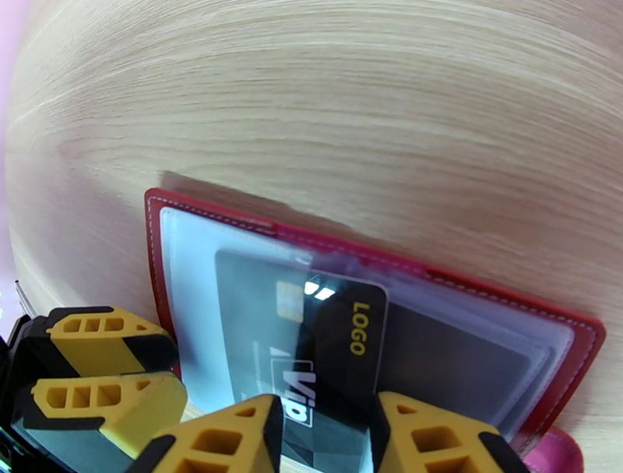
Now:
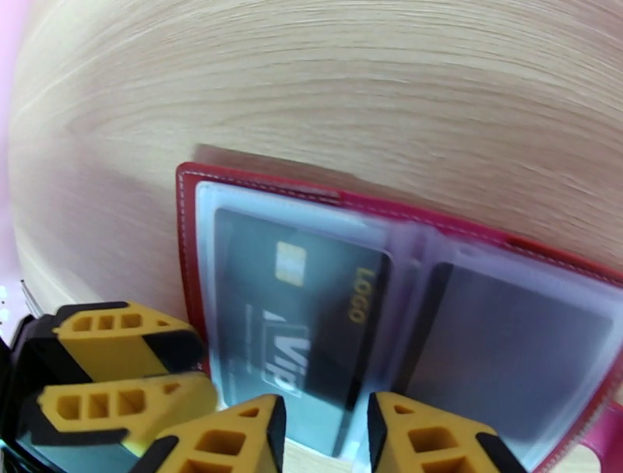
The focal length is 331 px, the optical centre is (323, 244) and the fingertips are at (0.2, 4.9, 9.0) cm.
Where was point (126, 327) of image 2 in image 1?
[110, 329]
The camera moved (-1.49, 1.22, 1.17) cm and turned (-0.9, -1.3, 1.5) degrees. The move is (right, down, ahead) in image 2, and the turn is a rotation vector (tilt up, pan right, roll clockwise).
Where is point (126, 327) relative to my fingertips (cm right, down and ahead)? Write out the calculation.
Match in image 1: (110, 329)
Lens distortion: too large to triangulate
Depth ≈ 11.5 cm
Right of the camera ≈ -8.3 cm
Down from the camera ≈ 3.5 cm
From the fingertips = (right, down, depth) - fingertips = (-8.3, 3.5, 11.5) - (0.2, 4.9, 9.0) = (-8.5, -1.4, 2.5) cm
If I closed now, would that point be between the fingertips? no
